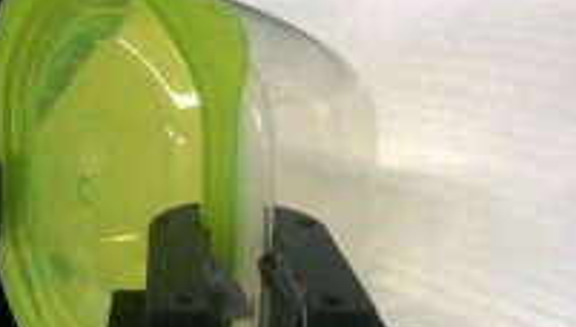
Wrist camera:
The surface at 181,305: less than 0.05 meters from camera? No.
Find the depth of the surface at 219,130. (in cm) 10.6 centimeters or so.
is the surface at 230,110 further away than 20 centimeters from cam No.
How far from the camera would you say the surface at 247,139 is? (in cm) Looks like 10.6 centimeters.
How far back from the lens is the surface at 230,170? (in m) 0.105 meters from the camera.
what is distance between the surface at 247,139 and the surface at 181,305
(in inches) 1.5 inches or so.
